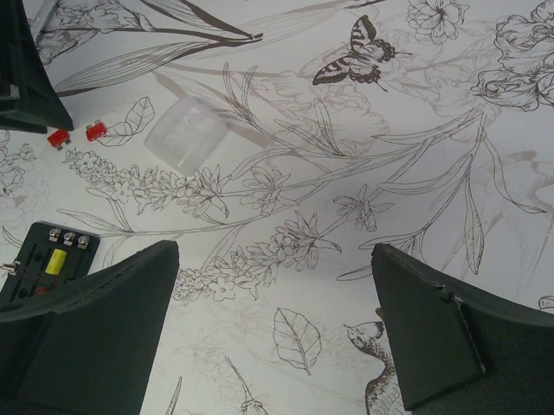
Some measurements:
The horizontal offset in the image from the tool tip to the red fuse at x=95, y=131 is 7 inches left.
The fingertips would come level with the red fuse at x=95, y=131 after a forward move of 7 inches.
